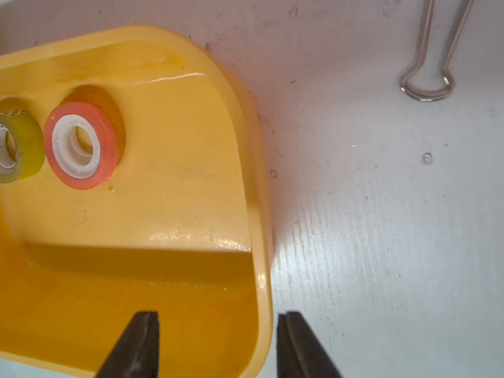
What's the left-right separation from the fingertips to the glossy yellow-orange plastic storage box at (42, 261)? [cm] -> left: 15.5
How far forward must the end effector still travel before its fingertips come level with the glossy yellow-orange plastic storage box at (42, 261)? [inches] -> 5.4
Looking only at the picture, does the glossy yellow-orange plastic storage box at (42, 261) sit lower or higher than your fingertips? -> higher
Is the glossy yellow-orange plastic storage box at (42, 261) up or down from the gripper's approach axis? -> down
